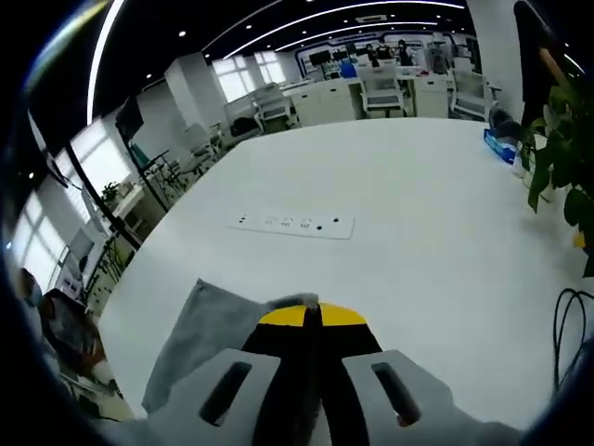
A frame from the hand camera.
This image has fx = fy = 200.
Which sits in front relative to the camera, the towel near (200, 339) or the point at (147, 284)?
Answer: towel near (200, 339)
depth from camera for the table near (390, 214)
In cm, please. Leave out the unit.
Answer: 34.5
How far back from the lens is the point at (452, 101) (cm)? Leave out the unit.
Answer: 150.7
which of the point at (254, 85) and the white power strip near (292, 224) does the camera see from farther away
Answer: point at (254, 85)
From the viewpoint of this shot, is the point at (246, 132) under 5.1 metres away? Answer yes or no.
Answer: Yes.
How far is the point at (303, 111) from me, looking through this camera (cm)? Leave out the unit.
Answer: 236.6
